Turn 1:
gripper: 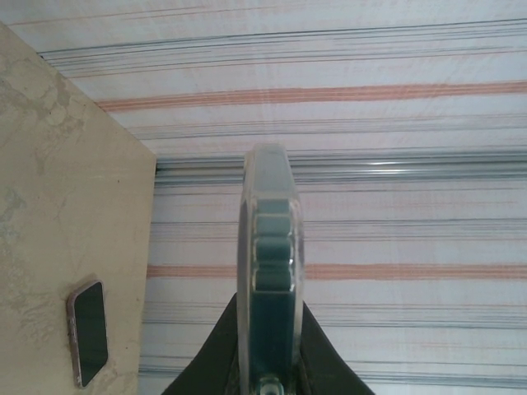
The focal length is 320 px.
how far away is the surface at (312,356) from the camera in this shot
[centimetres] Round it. approximately 6 centimeters
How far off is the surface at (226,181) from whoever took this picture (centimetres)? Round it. approximately 82 centimeters
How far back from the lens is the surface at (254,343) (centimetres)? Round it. approximately 6 centimeters
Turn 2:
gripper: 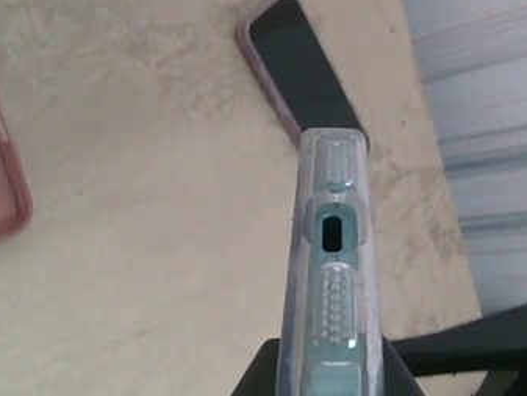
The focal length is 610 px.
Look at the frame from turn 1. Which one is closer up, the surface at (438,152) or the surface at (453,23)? the surface at (453,23)
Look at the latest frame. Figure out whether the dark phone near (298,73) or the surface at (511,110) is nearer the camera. the dark phone near (298,73)
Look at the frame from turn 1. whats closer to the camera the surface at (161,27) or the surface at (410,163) the surface at (161,27)
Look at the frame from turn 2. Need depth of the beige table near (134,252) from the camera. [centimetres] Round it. approximately 34 centimeters
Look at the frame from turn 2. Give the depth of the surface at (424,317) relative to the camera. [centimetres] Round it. approximately 56 centimeters
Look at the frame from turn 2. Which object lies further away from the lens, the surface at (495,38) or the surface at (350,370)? the surface at (495,38)
